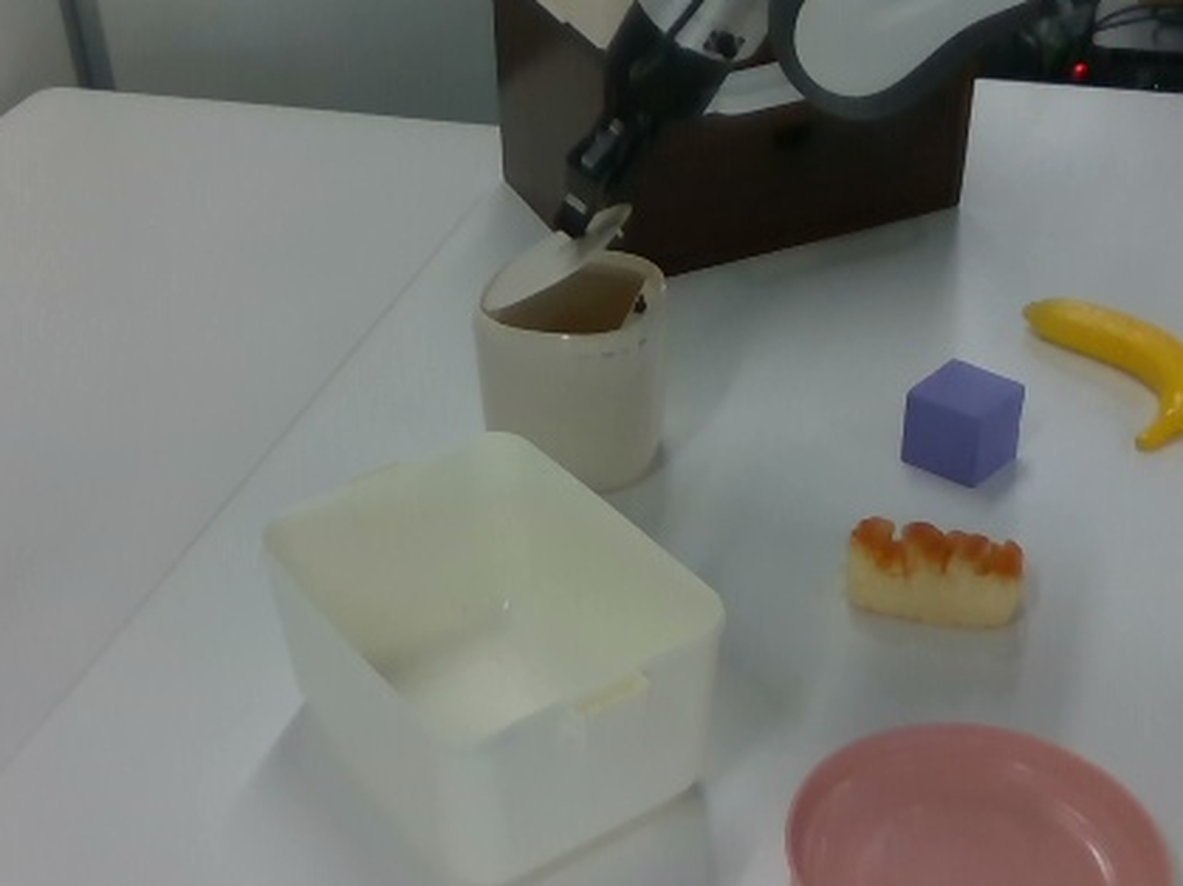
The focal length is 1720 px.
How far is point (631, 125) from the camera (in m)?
1.09
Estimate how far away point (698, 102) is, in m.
1.08
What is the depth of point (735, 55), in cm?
103.1
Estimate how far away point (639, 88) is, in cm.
107.2
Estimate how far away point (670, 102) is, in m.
1.07
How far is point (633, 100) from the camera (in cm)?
107.8
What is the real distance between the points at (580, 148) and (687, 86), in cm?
7.8
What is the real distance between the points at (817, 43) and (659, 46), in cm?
16.6
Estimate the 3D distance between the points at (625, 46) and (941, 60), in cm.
23.2
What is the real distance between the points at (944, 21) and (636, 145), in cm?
26.8
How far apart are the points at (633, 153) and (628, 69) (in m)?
0.07
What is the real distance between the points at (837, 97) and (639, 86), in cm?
17.7
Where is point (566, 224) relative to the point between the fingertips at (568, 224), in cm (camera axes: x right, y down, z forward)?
-0.3, 0.2, -1.4
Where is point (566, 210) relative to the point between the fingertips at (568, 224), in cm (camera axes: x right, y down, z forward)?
-0.3, -0.6, -2.2
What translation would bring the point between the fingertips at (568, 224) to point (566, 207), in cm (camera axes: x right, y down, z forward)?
-0.3, -0.8, -2.3
